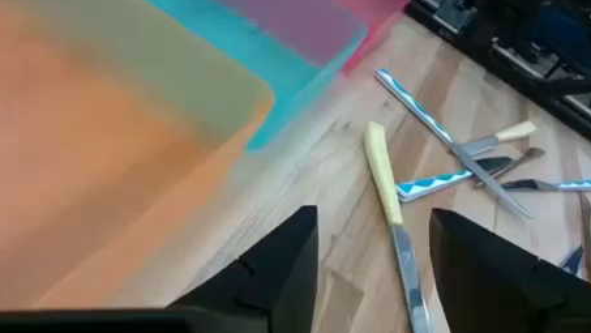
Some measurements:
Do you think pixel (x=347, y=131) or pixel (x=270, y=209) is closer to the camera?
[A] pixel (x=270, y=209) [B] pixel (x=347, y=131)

A

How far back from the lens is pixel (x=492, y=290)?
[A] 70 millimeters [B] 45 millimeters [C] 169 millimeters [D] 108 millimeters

A

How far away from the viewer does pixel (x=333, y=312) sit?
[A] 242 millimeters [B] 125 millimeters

A

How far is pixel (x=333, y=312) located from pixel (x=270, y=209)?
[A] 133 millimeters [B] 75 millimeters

B

